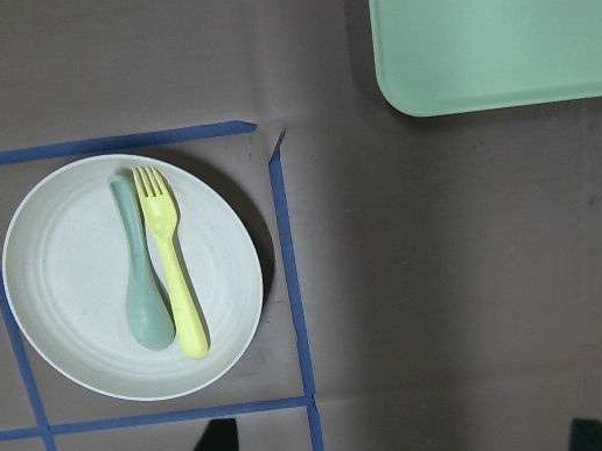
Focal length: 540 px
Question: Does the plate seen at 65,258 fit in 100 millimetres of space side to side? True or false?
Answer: False

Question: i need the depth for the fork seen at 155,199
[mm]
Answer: 401 millimetres

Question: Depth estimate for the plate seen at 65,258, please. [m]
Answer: 0.43 metres

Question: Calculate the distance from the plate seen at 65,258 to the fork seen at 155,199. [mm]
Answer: 99 millimetres

